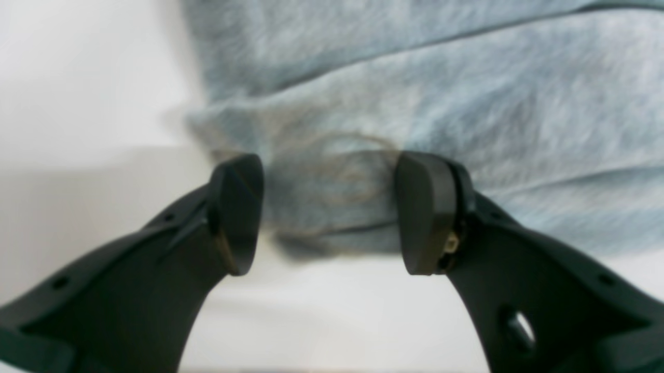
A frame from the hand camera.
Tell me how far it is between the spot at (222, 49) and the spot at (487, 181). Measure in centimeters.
The distance is about 11.4 cm.

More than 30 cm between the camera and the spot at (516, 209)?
no

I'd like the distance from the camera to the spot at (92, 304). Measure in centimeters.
Approximately 5.2 cm.

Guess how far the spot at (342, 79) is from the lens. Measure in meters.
Roughly 0.106 m from the viewpoint.

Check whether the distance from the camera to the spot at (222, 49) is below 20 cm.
yes

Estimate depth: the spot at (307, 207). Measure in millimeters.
It's about 112 mm away.

